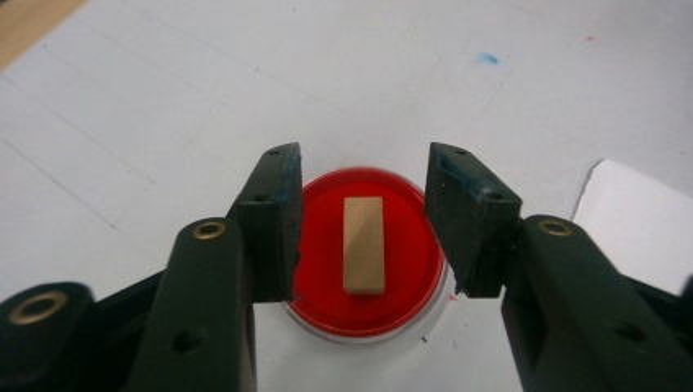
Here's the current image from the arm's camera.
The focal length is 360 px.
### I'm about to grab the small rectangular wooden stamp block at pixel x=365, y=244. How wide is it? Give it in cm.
1.4 cm

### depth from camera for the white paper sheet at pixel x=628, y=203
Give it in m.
0.165 m

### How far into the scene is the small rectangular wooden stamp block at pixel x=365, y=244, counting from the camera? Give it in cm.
13.2 cm

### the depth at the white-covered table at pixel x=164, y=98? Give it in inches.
8.4 in

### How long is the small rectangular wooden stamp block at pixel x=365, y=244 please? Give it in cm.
3.7 cm

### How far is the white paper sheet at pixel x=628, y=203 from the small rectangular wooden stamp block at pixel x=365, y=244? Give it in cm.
13.1 cm

